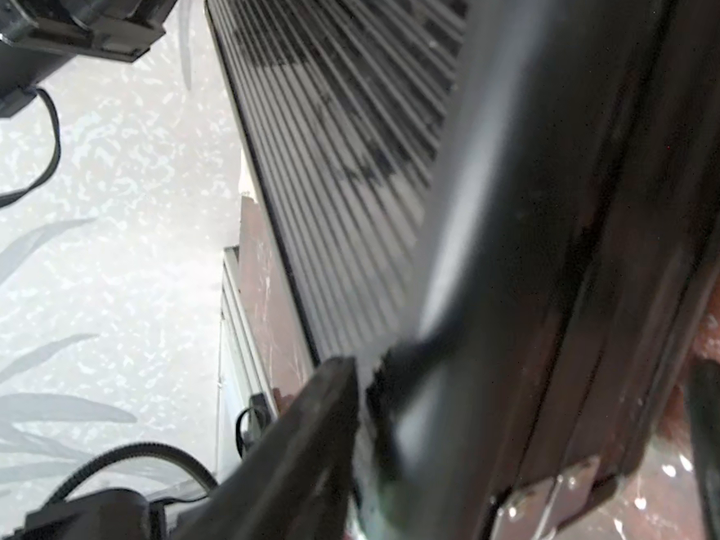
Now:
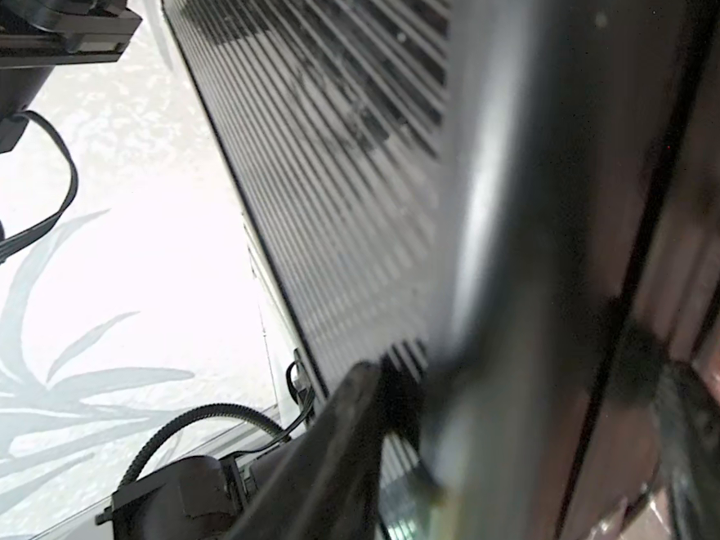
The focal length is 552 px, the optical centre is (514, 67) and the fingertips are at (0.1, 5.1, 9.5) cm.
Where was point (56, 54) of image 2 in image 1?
[82, 46]
